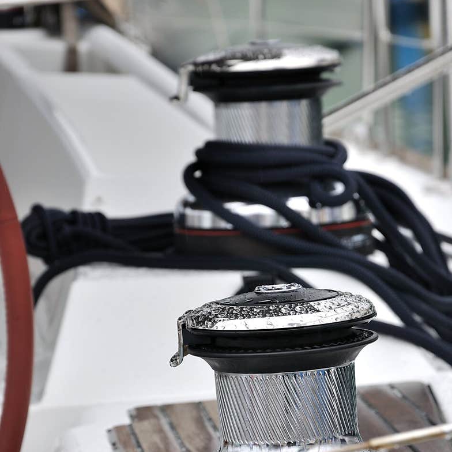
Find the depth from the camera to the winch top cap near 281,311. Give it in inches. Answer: 45.9
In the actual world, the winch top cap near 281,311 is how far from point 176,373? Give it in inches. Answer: 20.4
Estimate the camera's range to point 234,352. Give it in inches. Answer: 45.7
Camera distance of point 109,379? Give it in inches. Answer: 65.7
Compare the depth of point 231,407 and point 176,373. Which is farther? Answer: point 176,373
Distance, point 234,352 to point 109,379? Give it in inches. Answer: 20.7
